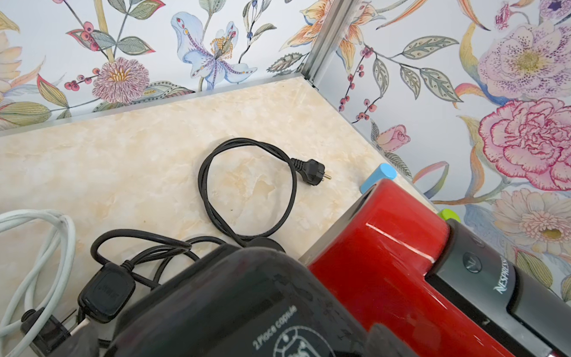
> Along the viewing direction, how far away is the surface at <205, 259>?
11.2cm
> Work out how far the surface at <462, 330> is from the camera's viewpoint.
20.2cm
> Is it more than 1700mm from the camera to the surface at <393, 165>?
No
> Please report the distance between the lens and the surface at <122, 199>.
34.4cm
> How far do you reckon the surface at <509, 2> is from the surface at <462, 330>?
50.5cm
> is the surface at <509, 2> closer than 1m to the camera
Yes
